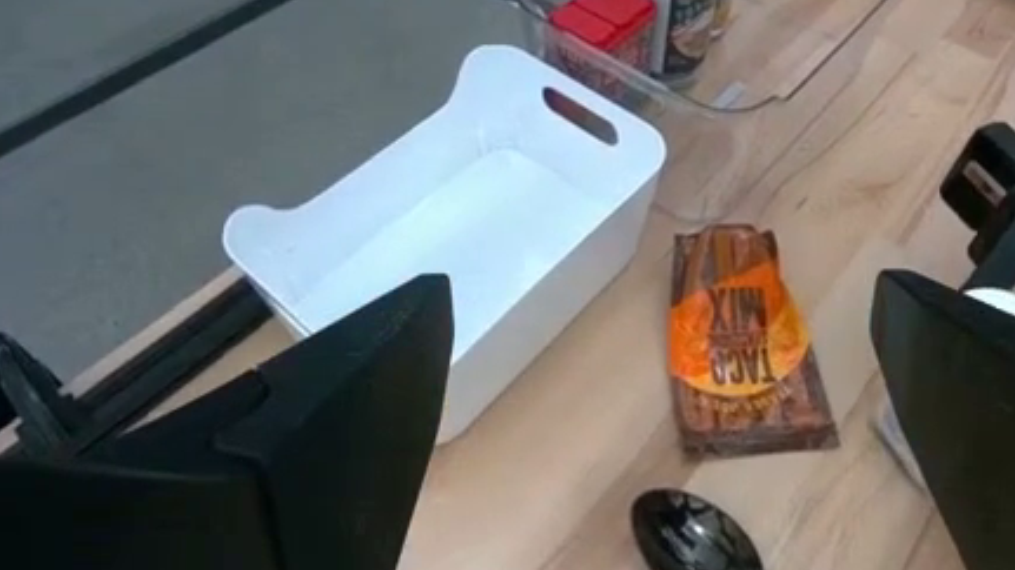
- How long is the packet located at <735, 340> at its longest point?
- 12.1 cm.
- How much distance separates the camera from the white bin located at <448, 253>?
- 44.7 cm.
- Determine whether the packet located at <735, 340> is narrower than 4 cm. Write 1 for yes and 0 for no.
- 0
